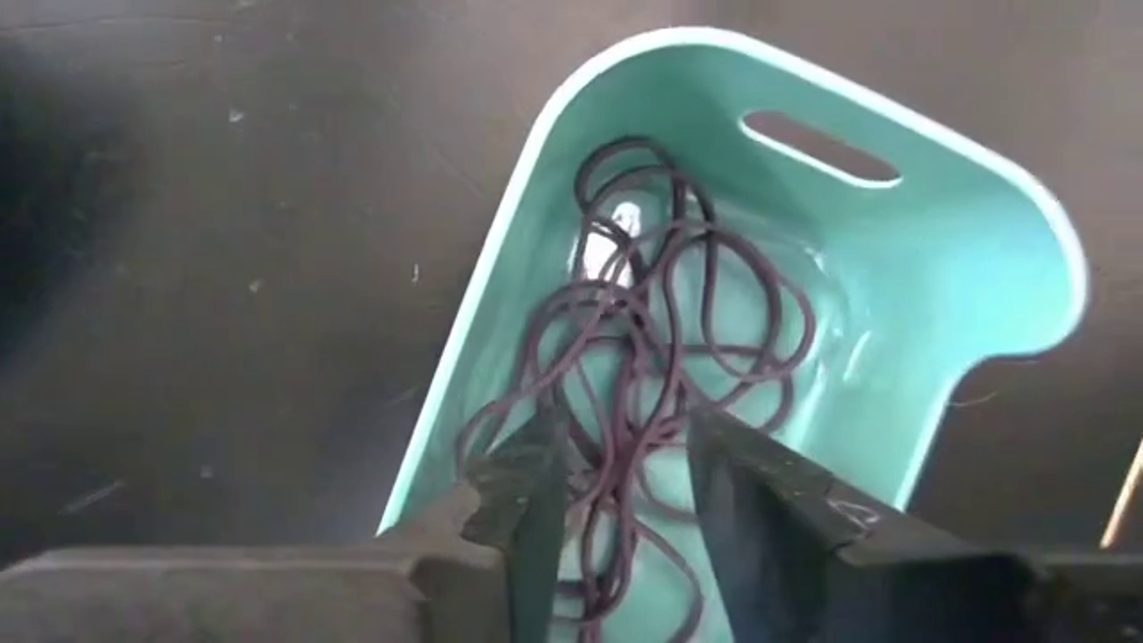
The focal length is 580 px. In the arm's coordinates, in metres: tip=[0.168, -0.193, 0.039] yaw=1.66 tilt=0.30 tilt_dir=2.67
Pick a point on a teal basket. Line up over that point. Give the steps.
Teal basket: at (947, 238)
Spot straight below the gripper: (592, 389)
Offset right in the picture ≈ 0.067 m
Offset up in the picture ≈ 0.036 m
Picture right, in the arm's axes = (cos(yaw), sin(yaw)) = (cos(1.66), sin(1.66)) = (-0.089, 0.996)
Picture up, in the arm's axes = (-sin(yaw), cos(yaw)) = (-0.996, -0.089)
Move = offset right × picture right + offset up × picture up = 0.067 × (-0.089, 0.996) + 0.036 × (-0.996, -0.089) = (-0.042, 0.064) m
Goal = tip + move = (0.168, -0.193) + (-0.042, 0.064) = (0.126, -0.129) m
Length of the move = √((-0.042)² + 0.064²) = 0.077 m
Lined up before the move (within 0.02 m)? 0.077 ≥ 0.02, so no
